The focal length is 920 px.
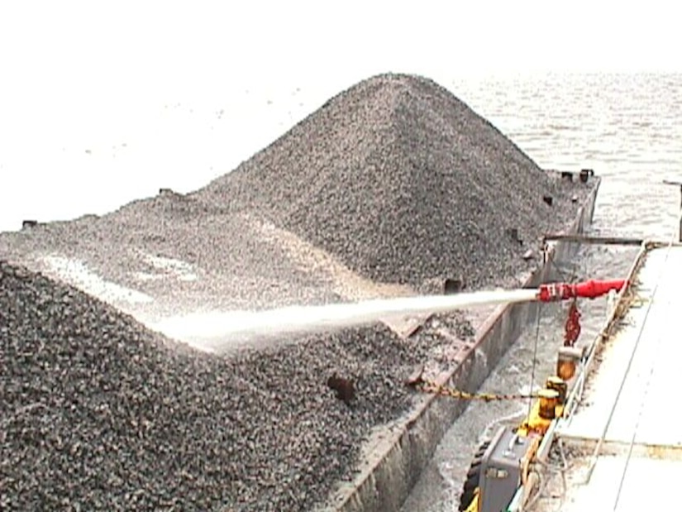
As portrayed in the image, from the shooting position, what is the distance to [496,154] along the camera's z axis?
19.8m

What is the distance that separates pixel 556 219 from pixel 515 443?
12390 mm

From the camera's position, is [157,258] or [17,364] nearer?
[17,364]

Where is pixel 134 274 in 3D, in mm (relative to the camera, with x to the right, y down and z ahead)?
(-2756, 243, 12273)

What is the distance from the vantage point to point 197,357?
27.3ft

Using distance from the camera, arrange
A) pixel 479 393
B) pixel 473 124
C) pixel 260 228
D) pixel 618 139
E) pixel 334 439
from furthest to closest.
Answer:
pixel 618 139
pixel 473 124
pixel 260 228
pixel 479 393
pixel 334 439

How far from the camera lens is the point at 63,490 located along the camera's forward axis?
6176 millimetres

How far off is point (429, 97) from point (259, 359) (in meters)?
11.9

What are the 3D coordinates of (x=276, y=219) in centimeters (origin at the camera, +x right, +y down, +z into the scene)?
(-111, -63, 1586)

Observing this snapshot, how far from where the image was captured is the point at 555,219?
18812 millimetres

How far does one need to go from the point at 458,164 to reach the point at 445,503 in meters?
8.57

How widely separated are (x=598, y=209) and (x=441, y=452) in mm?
16467

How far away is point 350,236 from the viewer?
14391 mm

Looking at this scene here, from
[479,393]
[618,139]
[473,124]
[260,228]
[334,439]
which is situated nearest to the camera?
[334,439]

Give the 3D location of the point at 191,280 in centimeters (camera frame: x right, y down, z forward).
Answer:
(-196, 33, 1208)

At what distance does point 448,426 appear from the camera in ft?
35.6

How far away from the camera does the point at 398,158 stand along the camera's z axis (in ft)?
52.2

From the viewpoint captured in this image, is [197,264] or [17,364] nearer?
[17,364]

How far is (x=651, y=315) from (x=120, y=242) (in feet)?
29.2

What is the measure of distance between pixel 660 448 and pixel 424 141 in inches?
480

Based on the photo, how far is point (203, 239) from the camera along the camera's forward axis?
1455cm

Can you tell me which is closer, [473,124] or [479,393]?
[479,393]

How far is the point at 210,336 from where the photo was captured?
9672 mm
